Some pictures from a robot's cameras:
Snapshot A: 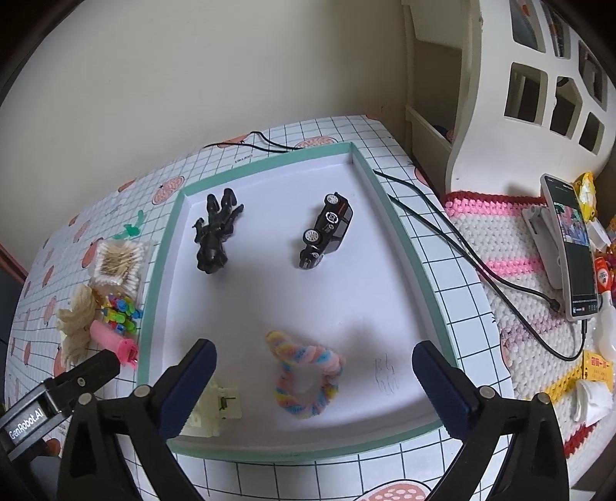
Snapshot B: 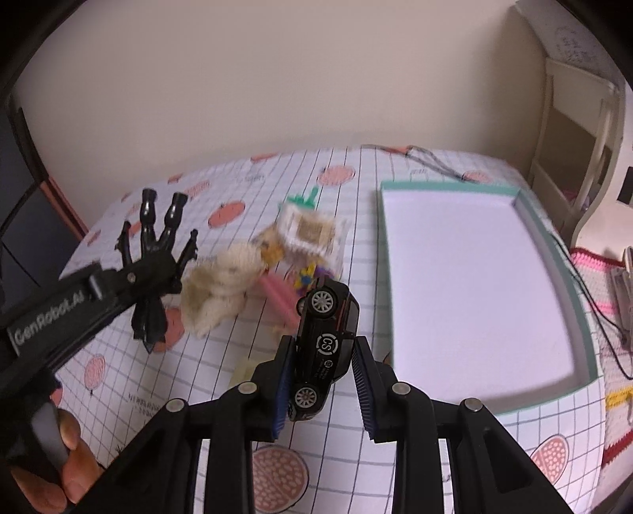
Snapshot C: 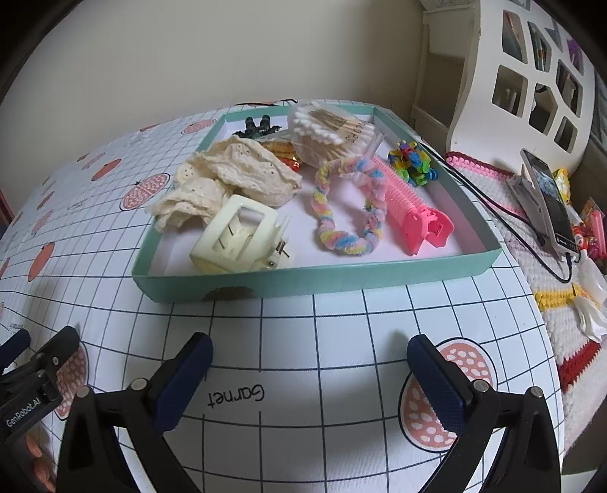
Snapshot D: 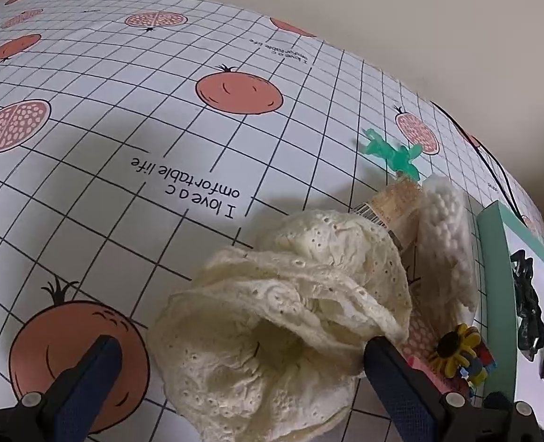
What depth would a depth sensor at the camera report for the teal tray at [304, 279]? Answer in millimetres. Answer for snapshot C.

~120 mm

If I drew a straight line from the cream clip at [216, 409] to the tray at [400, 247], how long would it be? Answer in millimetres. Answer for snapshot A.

~197 mm

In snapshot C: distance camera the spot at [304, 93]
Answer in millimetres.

~425 mm

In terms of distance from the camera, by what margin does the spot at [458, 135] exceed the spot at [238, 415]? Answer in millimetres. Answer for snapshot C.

~147 mm

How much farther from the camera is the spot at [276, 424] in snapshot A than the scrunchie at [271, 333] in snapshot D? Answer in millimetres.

49 mm

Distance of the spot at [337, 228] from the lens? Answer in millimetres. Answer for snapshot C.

~163 mm

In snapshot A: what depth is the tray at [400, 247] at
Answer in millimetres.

~188 mm

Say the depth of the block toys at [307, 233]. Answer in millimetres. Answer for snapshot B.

~301 mm

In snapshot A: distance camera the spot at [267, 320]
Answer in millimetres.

~186 mm

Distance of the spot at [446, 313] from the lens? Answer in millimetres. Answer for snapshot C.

~122 mm

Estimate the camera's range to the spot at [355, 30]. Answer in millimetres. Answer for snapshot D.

~338 mm

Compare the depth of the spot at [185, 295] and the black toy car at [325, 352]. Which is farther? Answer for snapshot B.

the spot at [185, 295]

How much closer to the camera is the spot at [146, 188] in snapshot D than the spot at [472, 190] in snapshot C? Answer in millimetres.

62 mm

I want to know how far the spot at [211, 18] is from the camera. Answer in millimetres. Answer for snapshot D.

~285 mm

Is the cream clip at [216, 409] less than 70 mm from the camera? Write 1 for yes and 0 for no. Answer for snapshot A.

0

